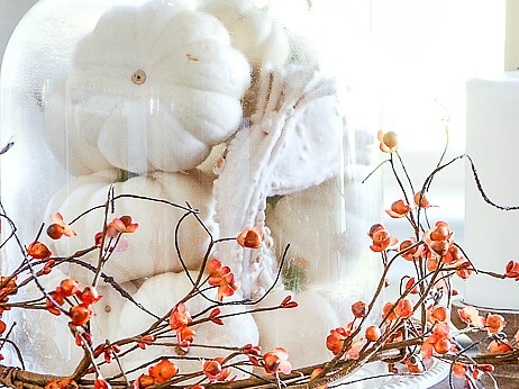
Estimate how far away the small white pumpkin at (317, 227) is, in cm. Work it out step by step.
Endpoints: (267, 224), (381, 181)
Physical size ≈ 7.3 cm
Apparent size = sqrt((381 - 267)^2 + (224 - 181)^2) = 122 px
Focal length ≈ 2700 px
Depth = focal length * physical size / apparent size = 2700 * 7.3 / 122 = 161.6 cm
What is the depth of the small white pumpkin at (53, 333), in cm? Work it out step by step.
Endpoints: (67, 264), (67, 376)
Physical size ≈ 6.7 cm
Apparent size = 376 - 264 = 112 px
Depth = focal length * physical size / apparent size = 2700 * 6.7 / 112 = 161.5 cm
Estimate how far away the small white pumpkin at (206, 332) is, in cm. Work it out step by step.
Endpoints: (117, 330), (258, 330)
Physical size ≈ 8.1 cm
Apparent size = 258 - 117 = 141 px
Depth = focal length * physical size / apparent size = 2700 * 8.1 / 141 = 155.1 cm
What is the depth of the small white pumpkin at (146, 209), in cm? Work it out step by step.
Endpoints: (46, 221), (212, 212)
Physical size ≈ 9.6 cm
Apparent size = sqrt((212 - 46)^2 + (221 - 212)^2) = 166 px
Depth = focal length * physical size / apparent size = 2700 * 9.6 / 166 = 156.1 cm
